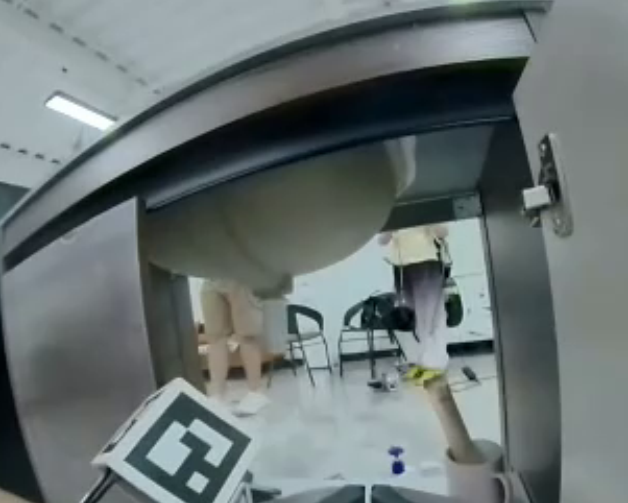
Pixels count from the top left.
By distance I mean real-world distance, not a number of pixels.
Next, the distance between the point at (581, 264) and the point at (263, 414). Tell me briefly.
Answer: Just about 1.976 metres.
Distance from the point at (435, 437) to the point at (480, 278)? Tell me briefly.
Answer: Straight line: 1.852 metres.
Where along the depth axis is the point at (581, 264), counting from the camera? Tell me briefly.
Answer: 0.141 metres, roughly.
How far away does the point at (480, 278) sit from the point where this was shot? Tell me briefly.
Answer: Looks like 2.508 metres.
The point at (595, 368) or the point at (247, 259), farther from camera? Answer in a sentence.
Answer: The farther one is the point at (247, 259).
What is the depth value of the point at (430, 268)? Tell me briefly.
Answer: Close to 1.971 metres.
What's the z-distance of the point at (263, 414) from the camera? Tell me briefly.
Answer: 1.785 metres, roughly.
